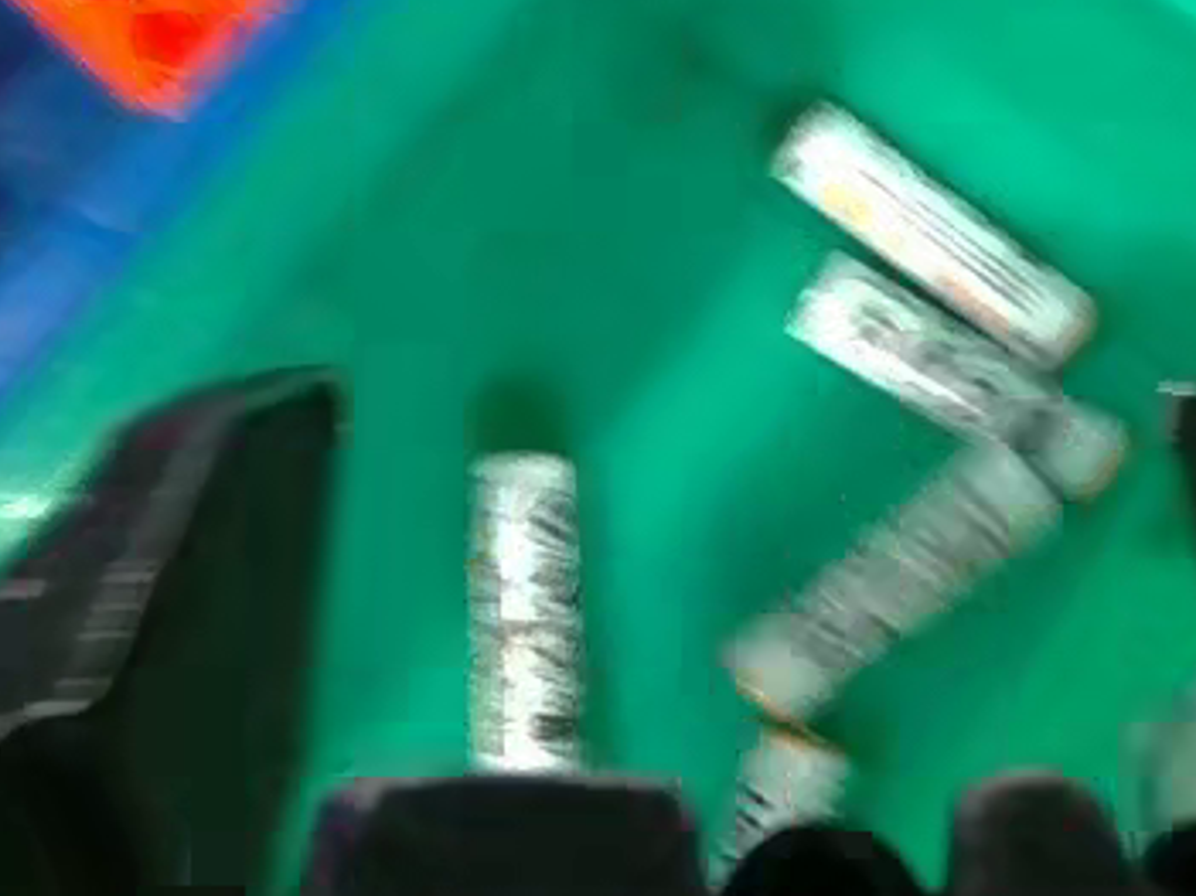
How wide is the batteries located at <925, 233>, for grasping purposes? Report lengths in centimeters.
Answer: About 1.5 cm across.
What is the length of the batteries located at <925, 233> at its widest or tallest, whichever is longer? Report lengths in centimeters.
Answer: Around 5.5 cm long.
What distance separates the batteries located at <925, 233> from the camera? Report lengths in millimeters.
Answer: Around 200 mm.
